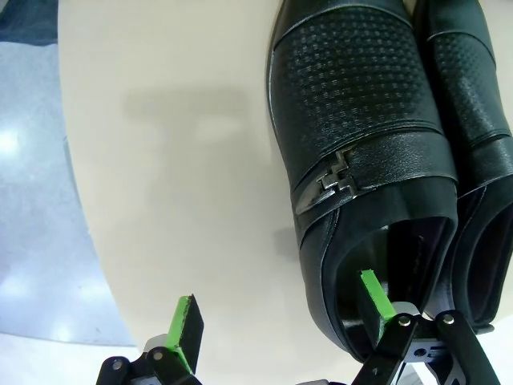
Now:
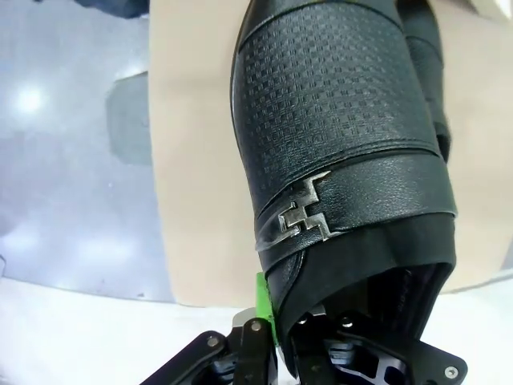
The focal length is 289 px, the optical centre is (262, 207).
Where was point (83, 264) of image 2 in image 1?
[75, 315]
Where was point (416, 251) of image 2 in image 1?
on the gripper
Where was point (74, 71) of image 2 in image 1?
[37, 113]
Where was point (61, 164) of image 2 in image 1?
[36, 215]
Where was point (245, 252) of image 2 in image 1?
[245, 353]
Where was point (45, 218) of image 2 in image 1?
[29, 271]
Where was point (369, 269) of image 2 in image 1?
on the gripper
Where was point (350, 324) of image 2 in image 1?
on the gripper
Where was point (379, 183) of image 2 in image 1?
moved
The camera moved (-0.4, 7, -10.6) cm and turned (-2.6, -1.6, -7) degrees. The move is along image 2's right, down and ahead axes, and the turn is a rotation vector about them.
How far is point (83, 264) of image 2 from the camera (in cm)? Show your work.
In image 1: (75, 315)
Lens distortion: too large to triangulate
Estimated depth ≈ 136.8 cm
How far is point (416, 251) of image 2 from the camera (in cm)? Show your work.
In image 1: it moves with the camera, so can't triangulate
Estimated depth ≈ 8.9 cm
